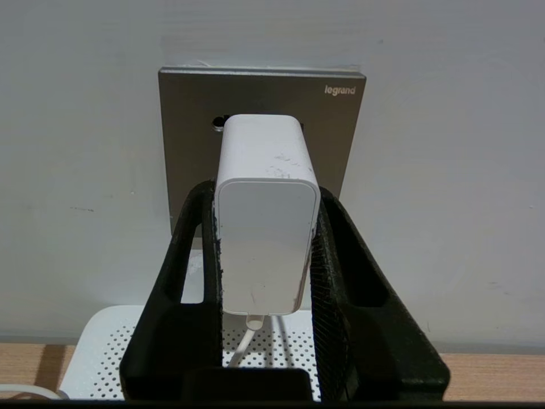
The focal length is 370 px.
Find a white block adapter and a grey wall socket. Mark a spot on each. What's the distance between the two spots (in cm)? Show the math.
White block adapter: at (267, 189), depth ≈ 10.3 cm
Grey wall socket: at (207, 94), depth ≈ 15.3 cm
Offset across the image ≈ 4.6 cm
Depth offset = 15.3 - 10.3 = 5.0 cm
Distance = √(offset across the image² + depth offset²) = √(4.6² + 5.0²) = 6.8 cm
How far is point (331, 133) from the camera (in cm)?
16.3
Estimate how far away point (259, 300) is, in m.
0.13
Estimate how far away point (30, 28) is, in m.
0.15
